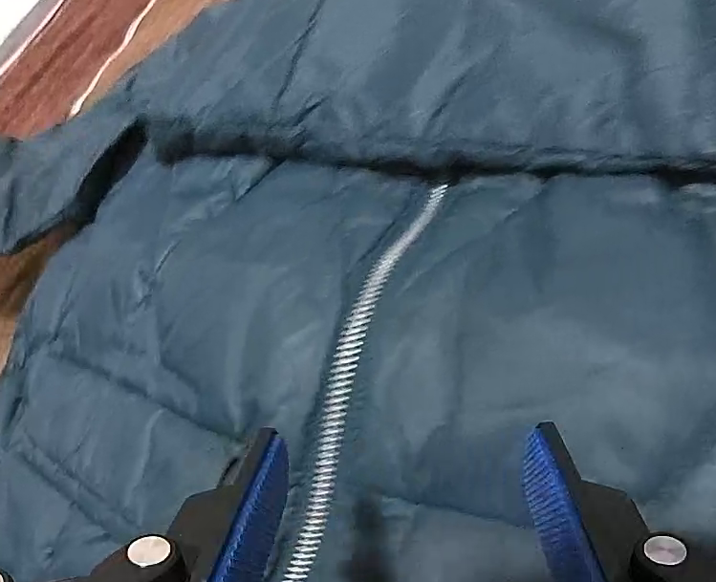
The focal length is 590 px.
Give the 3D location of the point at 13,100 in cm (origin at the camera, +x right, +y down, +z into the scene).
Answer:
(-47.7, -25.9, 67.3)

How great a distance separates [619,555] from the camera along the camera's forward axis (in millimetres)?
72

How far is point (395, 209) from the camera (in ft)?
0.68

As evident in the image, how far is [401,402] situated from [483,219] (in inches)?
2.59

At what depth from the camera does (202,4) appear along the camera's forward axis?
52.6 cm

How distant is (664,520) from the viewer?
116mm

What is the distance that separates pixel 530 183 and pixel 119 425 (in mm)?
181

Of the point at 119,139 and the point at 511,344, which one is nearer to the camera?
the point at 511,344

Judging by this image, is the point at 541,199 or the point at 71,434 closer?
the point at 541,199

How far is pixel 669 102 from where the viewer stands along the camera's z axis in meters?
0.16

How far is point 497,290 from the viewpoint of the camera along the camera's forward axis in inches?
6.50

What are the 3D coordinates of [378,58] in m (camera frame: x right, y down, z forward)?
(0.007, -0.096, 0.230)

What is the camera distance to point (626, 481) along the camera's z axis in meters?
0.12

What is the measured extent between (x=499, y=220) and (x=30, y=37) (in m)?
0.92

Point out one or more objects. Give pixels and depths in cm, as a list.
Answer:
- big teal puffer jacket (653,225): 15.1 cm

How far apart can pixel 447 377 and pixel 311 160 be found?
0.405ft

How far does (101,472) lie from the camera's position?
0.688 feet
